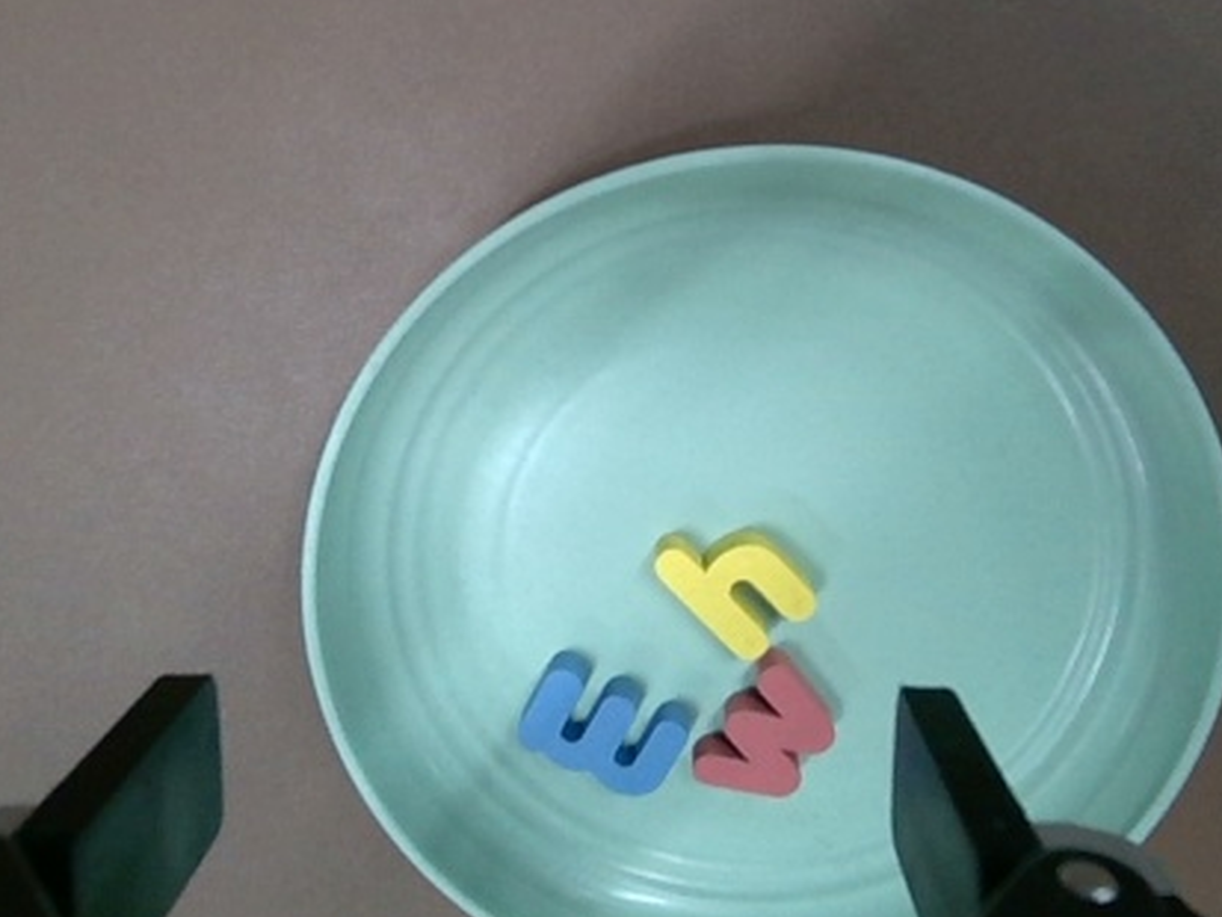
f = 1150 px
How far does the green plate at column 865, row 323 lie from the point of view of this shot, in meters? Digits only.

0.252

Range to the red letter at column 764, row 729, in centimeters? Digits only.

26.8

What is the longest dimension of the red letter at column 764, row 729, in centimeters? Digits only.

3.2

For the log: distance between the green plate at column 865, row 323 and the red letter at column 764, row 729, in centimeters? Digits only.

9.9

